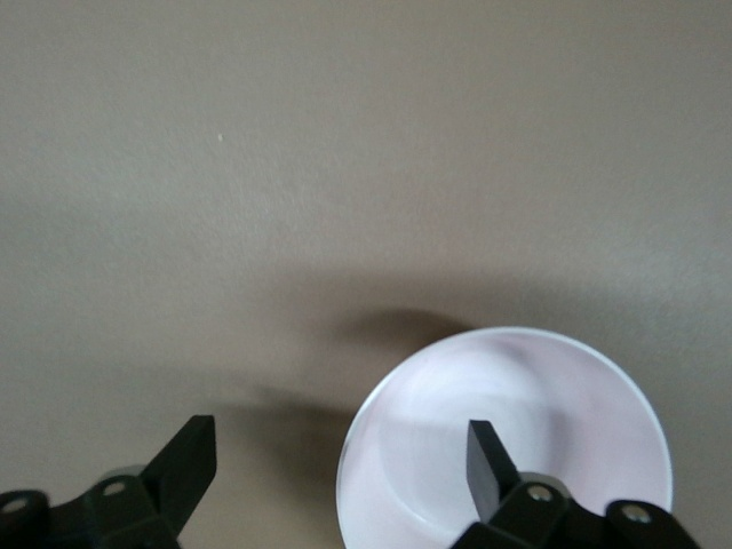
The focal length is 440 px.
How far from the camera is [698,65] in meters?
0.197

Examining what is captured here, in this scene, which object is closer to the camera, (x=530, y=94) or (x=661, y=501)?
(x=661, y=501)

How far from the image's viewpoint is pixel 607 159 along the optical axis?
0.647 feet

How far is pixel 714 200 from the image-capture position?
0.653 ft

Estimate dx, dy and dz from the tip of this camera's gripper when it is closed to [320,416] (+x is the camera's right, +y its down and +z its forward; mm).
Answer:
(-12, 0, 35)

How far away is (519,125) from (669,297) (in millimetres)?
104

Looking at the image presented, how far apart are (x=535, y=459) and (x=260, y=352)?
13.2 cm

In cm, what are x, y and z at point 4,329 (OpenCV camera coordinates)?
(-16.1, 2.2, 19.4)

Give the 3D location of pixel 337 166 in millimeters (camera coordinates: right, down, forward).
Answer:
(-14, -50, 195)

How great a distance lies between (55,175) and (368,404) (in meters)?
0.167

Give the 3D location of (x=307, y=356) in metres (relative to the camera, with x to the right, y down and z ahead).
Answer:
(-0.028, 0.034, 0.197)

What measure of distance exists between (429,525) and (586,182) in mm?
169

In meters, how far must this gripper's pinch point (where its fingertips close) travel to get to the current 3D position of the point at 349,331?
0.052

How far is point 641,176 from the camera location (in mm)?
198

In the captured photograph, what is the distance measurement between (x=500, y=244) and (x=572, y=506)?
0.384 feet

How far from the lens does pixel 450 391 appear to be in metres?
0.194

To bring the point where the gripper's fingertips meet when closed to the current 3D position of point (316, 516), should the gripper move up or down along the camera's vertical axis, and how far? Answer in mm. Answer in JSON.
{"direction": "down", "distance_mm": 46}

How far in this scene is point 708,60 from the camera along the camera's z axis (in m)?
0.197

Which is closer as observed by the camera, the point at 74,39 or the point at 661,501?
the point at 661,501

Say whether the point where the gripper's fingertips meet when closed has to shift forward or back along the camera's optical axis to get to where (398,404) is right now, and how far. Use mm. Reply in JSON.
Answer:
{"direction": "forward", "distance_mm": 30}

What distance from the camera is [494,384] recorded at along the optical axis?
0.193m

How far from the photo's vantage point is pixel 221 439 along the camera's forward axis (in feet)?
0.650

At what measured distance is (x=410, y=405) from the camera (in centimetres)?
19.4

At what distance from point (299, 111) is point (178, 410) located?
14.3cm
